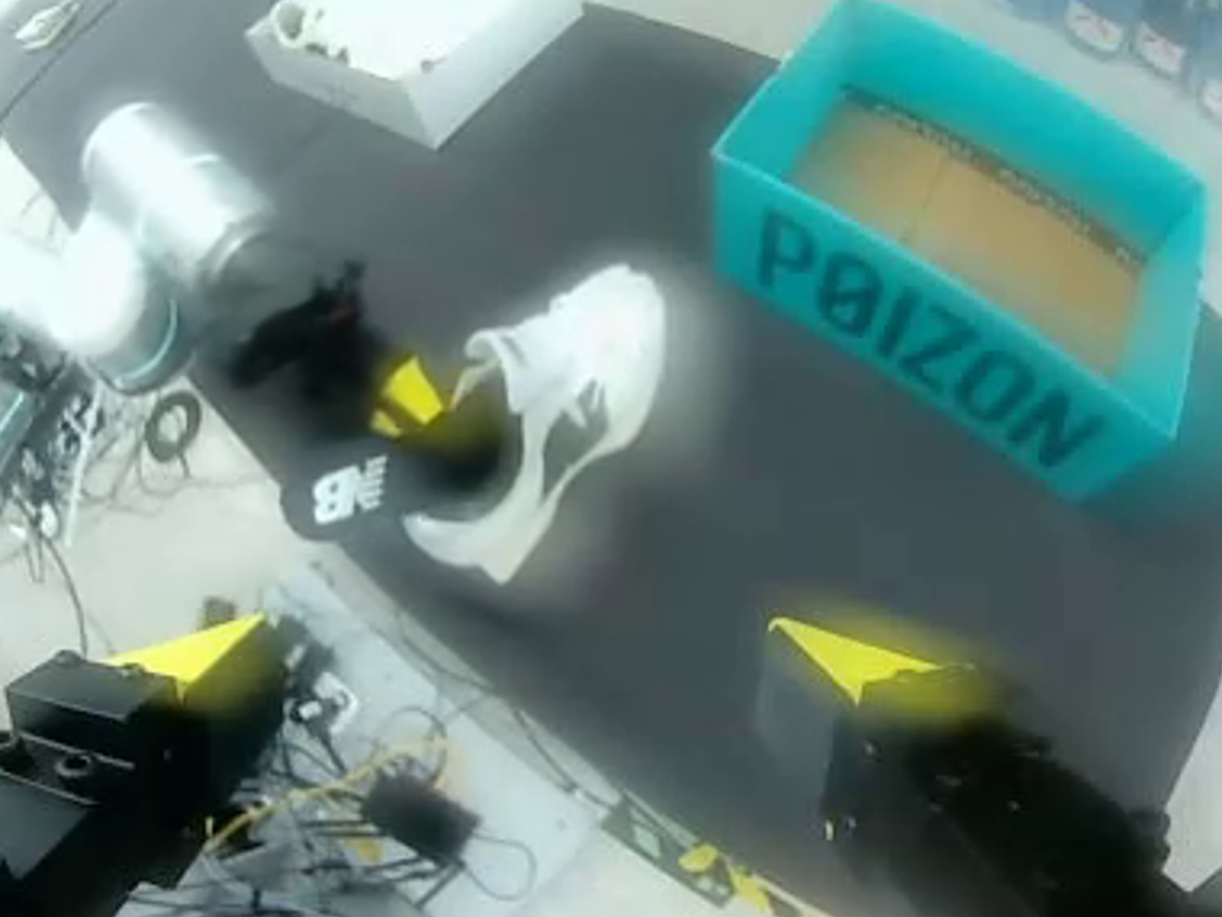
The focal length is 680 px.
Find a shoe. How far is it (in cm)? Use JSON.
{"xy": [583, 368], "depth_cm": 50.1}
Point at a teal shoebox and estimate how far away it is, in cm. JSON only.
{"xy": [1075, 416], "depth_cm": 36.7}
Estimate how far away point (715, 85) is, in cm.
70.0
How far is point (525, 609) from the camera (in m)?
0.52
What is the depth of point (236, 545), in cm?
146.6
